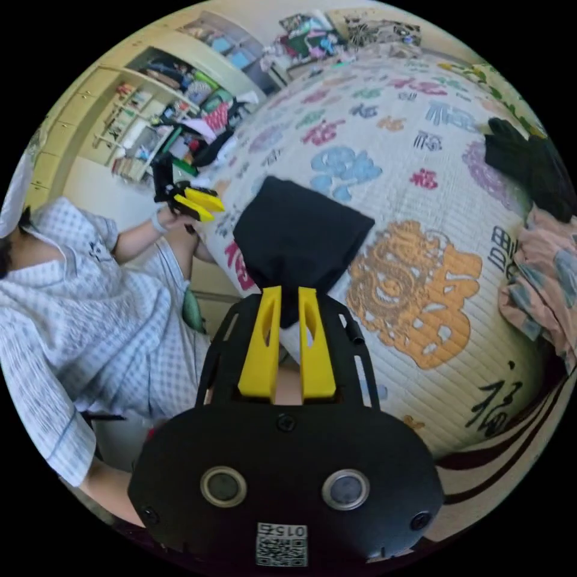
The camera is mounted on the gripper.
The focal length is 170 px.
(1) i need the depth for the spot at pixel (346, 163)
Give it in centimeters. A rough figure will do.
Solution: 27 centimetres
(2) Which one's further back, the spot at pixel (410, 371) or the spot at pixel (349, 399)?
Solution: The spot at pixel (410, 371)
(3) 10 centimetres — is the spot at pixel (387, 294) closer than that to the camera?
Solution: No
(4) I'd like to know which is nearer the camera: the spot at pixel (276, 440) or the spot at pixel (383, 385).
Solution: The spot at pixel (276, 440)
(5) How far is the spot at pixel (276, 440) from the spot at pixel (410, 371), in centimeters? A rough figure will do.
Solution: 22 centimetres
(6) How far is the spot at pixel (404, 343) from me, looking through this camera, in centimeters? A rough figure will do.
Solution: 19 centimetres
